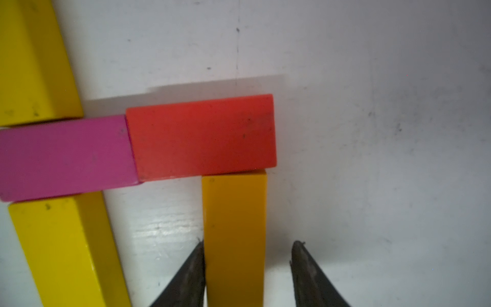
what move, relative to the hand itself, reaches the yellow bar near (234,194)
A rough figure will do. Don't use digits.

Left: one centimetre; up: four centimetres; back: zero centimetres

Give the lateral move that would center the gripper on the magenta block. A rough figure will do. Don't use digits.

Left: seven centimetres

